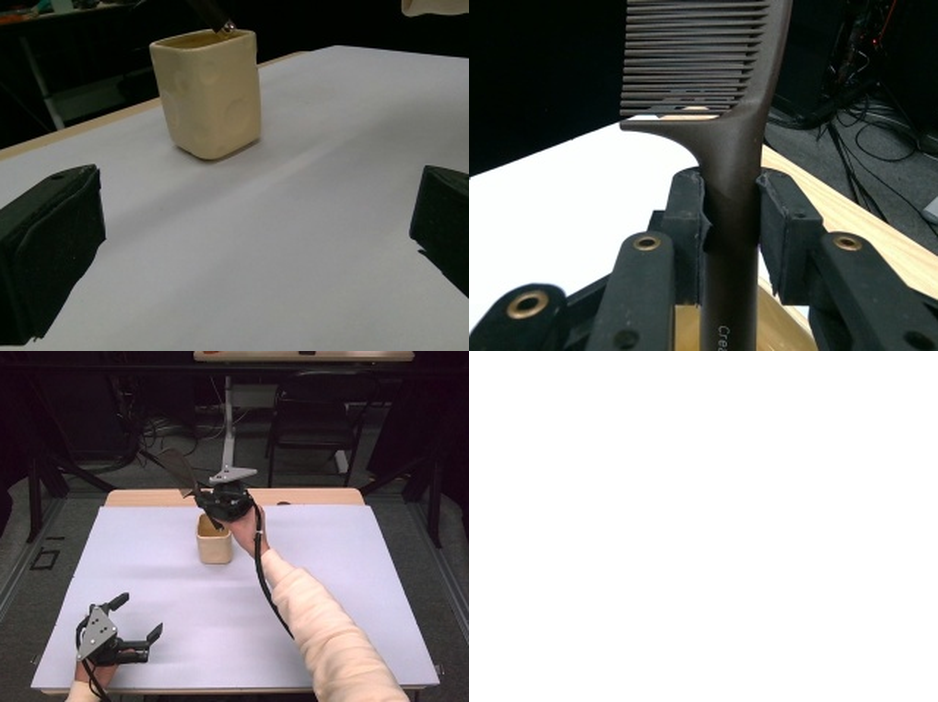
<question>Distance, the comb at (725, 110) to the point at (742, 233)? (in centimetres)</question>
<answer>3.5 cm</answer>
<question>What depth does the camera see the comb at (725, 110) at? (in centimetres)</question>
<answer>8.8 cm</answer>
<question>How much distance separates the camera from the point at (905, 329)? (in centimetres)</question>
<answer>4.7 cm</answer>
